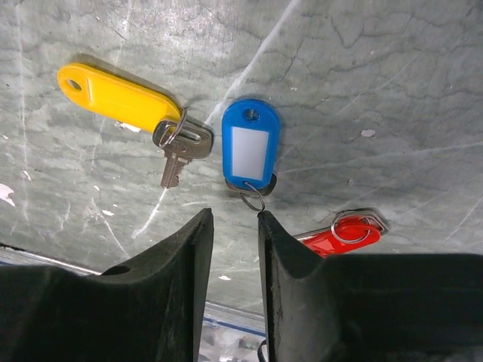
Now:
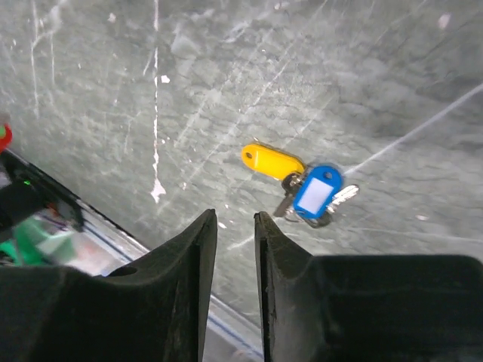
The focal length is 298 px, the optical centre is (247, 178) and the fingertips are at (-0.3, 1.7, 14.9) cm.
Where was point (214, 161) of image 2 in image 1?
[37, 129]
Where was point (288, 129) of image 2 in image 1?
[105, 33]
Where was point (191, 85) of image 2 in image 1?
out of view
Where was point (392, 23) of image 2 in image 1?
out of view
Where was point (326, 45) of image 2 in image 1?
out of view
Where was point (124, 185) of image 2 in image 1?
out of view
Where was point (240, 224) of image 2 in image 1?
[127, 206]
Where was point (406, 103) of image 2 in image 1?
out of view
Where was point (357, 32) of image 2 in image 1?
out of view
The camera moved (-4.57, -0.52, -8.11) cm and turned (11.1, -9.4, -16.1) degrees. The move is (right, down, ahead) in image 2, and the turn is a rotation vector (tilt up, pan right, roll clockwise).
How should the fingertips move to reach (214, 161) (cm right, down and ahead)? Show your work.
Match in image 1: (37, 129)
Lens distortion: small
With the camera's turn undone = (37, 129) rotated by (-11.1, 9.4, 16.1) degrees = (118, 145)
Shift in x = 118 − 214 = -96 px
Pixels from centre = 118 − 247 = -129 px
Depth = (focal length × move right − pixels from centre × move ahead) ÷ shift = (298 × (-4.57) − (-129) × (-8.11)) ÷ (-96) = (-1361.86 − 1046.19) ÷ (-96) = -2408.05 ÷ (-96) = 25.1 cm
Right of the camera = (x − centre x) × depth ÷ focal length = (214 − 247) × 25.1 ÷ 298 = -2.8 cm
Down from the camera = (y − centre y) × depth ÷ focal length = (161 − 178) × 25.1 ÷ 298 = -1.4 cm
Offset = (right, down, depth) − fingertips = (-2.8, -1.4, 25.1) − (-0.3, 1.7, 14.9) = (-2.5, -3.1, 10.2) cm
Would the fingertips close on that exact spot? no
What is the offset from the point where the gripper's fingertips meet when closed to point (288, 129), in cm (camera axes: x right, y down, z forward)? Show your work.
Match in image 1: (105, 33)
Lens distortion: small
With the camera's turn undone = (105, 33) rotated by (-11.1, 9.4, 16.1) degrees = (201, 81)
Shift in x = 201 − 288 = -87 px
Pixels from centre = 201 − 247 = -46 px
Depth = (focal length × move right − pixels from centre × move ahead) ÷ shift = (298 × (-4.57) − (-46) × (-8.11)) ÷ (-87) = (-1361.86 − 373.06) ÷ (-87) = -1734.92 ÷ (-87) = 19.9 cm
Right of the camera = (x − centre x) × depth ÷ focal length = (288 − 247) × 19.9 ÷ 298 = 2.7 cm
Down from the camera = (y − centre y) × depth ÷ focal length = (129 − 178) × 19.9 ÷ 298 = -3.3 cm
Offset = (right, down, depth) − fingertips = (2.7, -3.3, 19.9) − (-0.3, 1.7, 14.9) = (3.0, -5.0, 5.0) cm
Would the fingertips close on that exact spot? no
